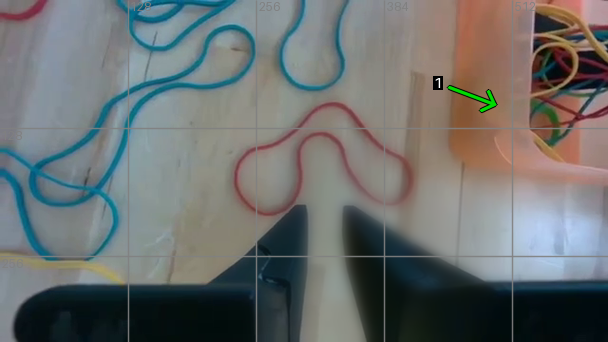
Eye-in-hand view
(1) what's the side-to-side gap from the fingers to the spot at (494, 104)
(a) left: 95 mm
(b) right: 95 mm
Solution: (b)
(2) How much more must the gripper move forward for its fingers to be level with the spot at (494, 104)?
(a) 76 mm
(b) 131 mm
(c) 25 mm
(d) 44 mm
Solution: (a)
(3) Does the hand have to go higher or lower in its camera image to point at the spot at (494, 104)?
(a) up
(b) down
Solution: (a)
